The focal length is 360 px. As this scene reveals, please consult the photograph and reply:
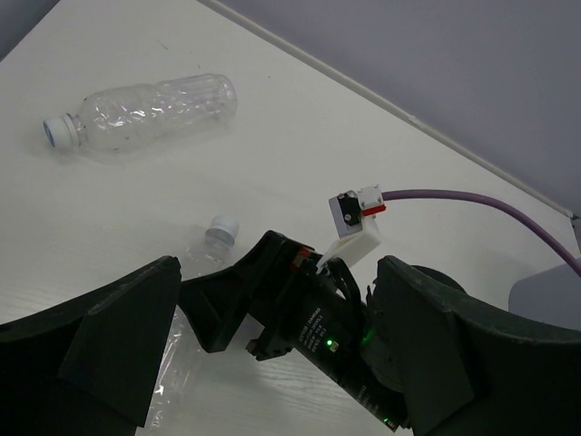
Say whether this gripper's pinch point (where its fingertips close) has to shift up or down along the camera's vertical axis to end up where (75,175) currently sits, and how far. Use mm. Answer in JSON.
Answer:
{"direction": "up", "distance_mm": 65}

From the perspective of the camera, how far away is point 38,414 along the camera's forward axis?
0.227ft

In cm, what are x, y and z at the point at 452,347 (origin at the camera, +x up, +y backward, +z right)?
(-2.9, -8.3, 3.7)

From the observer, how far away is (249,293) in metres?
0.25

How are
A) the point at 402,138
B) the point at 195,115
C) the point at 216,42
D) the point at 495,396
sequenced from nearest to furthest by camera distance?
the point at 495,396 < the point at 195,115 < the point at 216,42 < the point at 402,138

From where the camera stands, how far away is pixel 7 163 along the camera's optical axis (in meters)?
0.34

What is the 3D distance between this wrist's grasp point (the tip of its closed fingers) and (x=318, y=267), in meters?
0.12

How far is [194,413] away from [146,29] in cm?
48.6

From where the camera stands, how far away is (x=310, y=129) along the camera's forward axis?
55.9 centimetres

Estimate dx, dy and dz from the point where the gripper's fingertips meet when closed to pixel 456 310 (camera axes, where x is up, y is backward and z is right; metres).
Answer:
(-0.005, 0.063, 0.046)

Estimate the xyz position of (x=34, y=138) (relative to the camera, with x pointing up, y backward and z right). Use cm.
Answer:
(8.7, -36.1, -26.5)

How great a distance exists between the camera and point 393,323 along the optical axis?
0.13 meters

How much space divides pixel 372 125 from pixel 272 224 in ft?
1.01

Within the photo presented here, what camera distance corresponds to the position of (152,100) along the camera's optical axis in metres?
0.39

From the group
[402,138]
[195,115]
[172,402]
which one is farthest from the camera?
[402,138]

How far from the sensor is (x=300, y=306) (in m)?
0.27

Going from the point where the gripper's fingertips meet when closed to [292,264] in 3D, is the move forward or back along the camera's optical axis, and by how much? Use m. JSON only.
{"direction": "forward", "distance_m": 0.117}

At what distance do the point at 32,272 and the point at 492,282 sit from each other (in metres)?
0.66

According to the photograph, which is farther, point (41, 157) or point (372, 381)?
point (41, 157)

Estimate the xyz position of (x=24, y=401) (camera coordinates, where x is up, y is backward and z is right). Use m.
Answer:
(-0.033, -0.065, -0.050)

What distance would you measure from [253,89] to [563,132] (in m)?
0.62

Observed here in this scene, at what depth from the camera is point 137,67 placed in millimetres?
454

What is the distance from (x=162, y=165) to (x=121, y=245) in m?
0.11

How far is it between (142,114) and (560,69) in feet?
2.21

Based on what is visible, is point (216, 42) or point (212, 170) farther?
point (216, 42)

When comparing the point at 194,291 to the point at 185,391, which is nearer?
the point at 194,291

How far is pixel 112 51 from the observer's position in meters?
0.45
